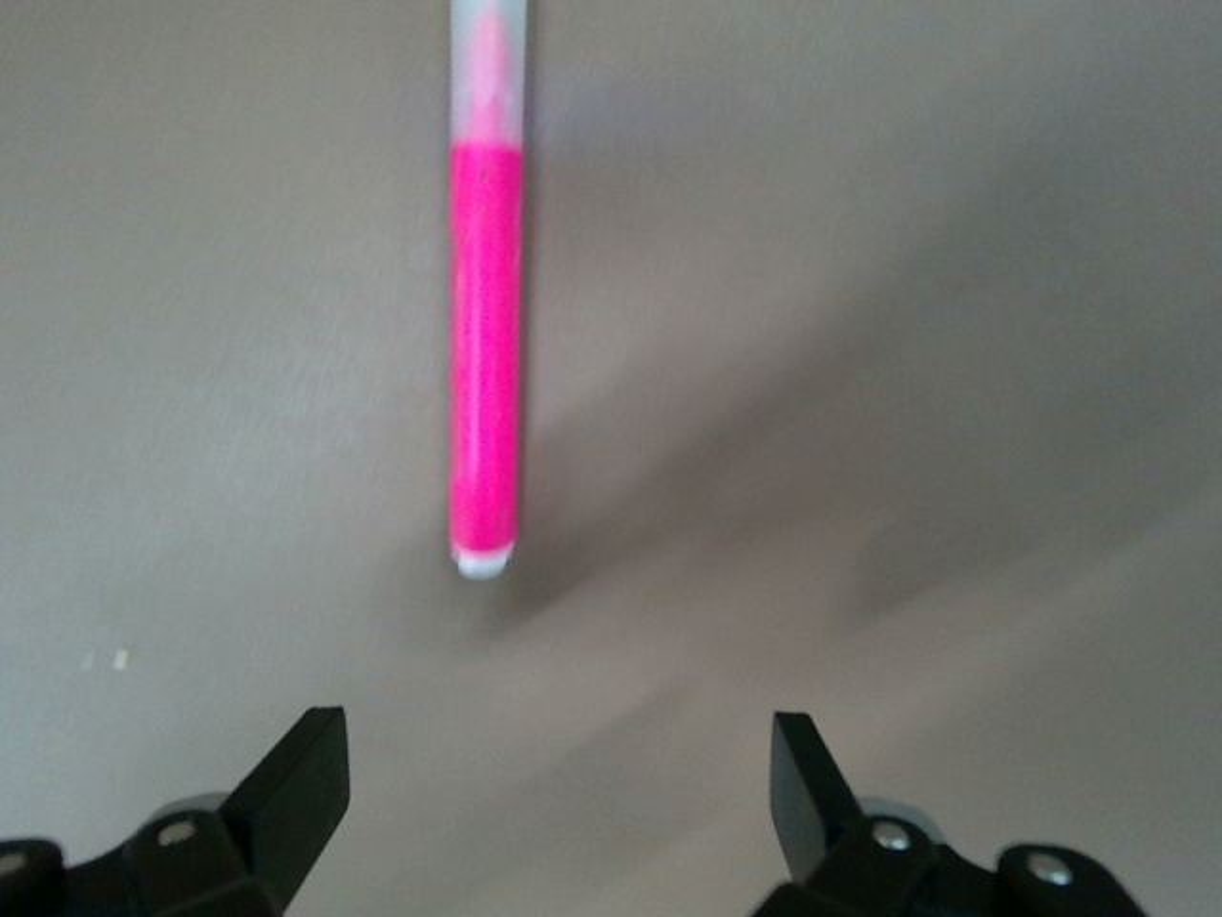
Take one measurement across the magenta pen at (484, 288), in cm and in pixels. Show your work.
Actual size ≈ 1.6 cm
Endpoints: (452, 288), (522, 289)
Size in the image = √((522 - 452)² + (289 - 288)²) = 70 px
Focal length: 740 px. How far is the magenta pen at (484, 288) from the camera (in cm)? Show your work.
Depth = focal length × actual size / size in the image = 740 × 1.6 / 70 = 16.9 cm
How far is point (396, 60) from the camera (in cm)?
16.2
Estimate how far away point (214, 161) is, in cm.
16.7
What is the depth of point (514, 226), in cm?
16.5
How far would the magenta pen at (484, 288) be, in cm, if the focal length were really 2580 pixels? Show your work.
Depth = focal length × actual size / size in the image = 2580 × 1.6 / 70 = 59.0 cm
